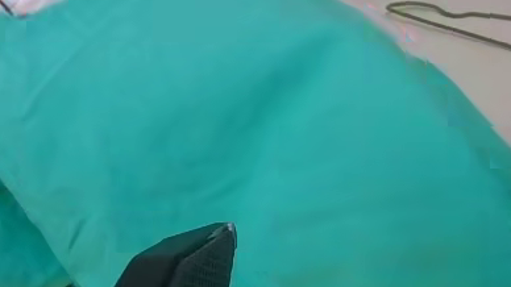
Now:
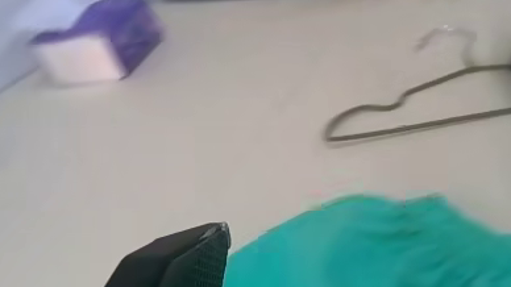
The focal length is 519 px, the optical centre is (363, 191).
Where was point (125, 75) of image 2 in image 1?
out of view
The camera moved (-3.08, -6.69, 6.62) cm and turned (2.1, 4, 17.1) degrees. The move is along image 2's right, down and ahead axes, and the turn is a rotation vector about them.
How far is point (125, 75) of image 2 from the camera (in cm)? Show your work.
In image 1: out of view, so can't triangulate
Depth by eye ≈ 60.0 cm
